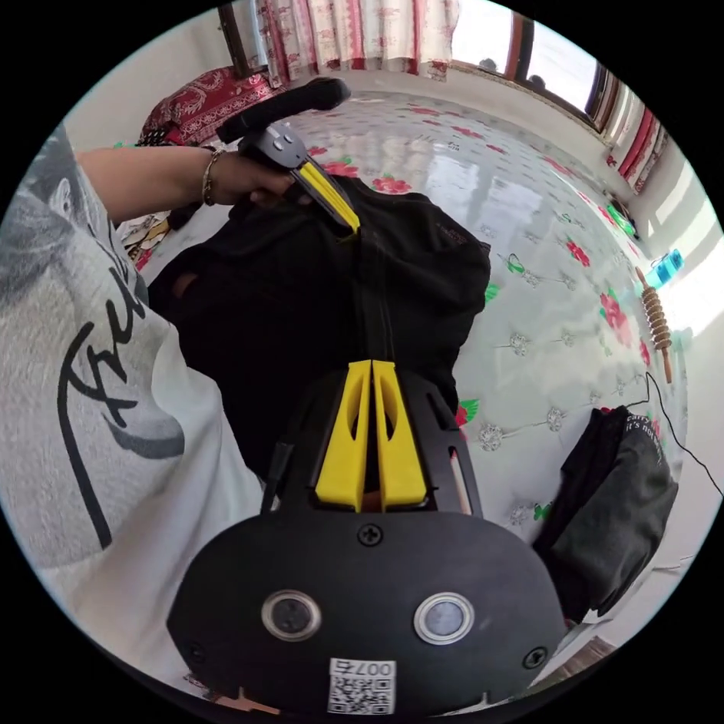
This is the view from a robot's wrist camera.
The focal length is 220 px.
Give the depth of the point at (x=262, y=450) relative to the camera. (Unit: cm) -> About 23.8 cm
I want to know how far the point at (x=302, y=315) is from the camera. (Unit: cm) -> About 28.6 cm
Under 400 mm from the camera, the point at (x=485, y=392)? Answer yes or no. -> Yes
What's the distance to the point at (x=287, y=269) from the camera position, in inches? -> About 12.2 in
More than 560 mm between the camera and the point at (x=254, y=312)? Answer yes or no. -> No
